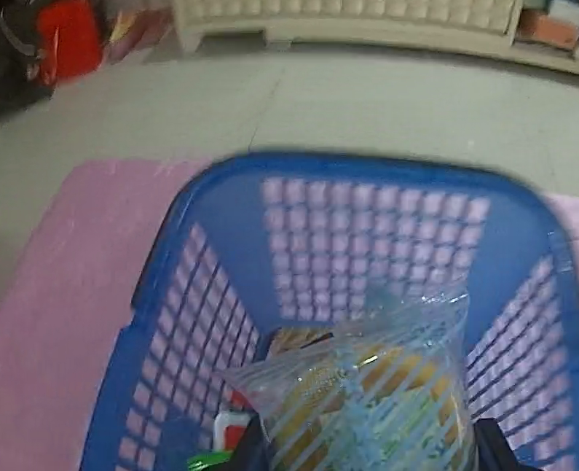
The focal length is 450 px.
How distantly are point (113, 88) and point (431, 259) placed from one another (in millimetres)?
1440

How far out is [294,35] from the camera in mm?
1323

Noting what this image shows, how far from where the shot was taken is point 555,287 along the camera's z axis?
0.155 metres

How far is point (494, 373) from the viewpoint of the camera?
7.96 inches

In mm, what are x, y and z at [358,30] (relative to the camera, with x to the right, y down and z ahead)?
(186, -638, 1272)

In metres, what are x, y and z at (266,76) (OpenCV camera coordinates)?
(-0.079, -0.468, 1.266)

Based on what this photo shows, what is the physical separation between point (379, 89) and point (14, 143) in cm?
117.9

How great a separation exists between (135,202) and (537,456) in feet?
1.144

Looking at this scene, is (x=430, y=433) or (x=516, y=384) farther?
(x=516, y=384)

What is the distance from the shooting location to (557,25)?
3.571 ft

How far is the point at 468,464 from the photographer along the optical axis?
0.095 meters

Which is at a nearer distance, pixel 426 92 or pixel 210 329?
pixel 210 329

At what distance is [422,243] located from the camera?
20.1 cm

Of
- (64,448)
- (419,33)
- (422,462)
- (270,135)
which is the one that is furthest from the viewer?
(419,33)

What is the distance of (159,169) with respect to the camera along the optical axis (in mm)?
397

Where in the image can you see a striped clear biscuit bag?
(371,439)

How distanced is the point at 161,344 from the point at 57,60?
5.420 feet

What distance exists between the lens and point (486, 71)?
122.1 cm
